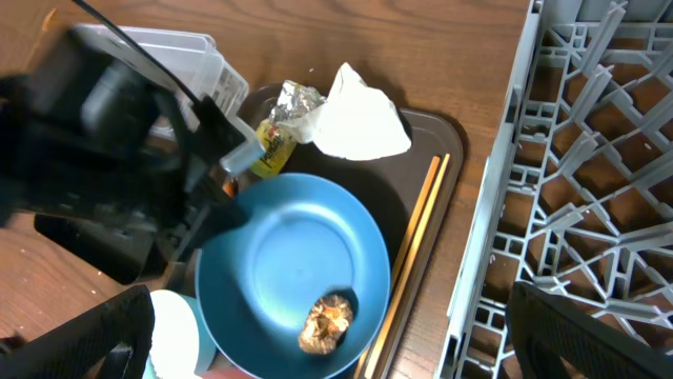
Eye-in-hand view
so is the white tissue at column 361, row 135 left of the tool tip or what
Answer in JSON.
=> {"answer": false}
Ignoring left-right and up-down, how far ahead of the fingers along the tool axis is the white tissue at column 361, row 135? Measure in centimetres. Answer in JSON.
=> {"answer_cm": 30.0}
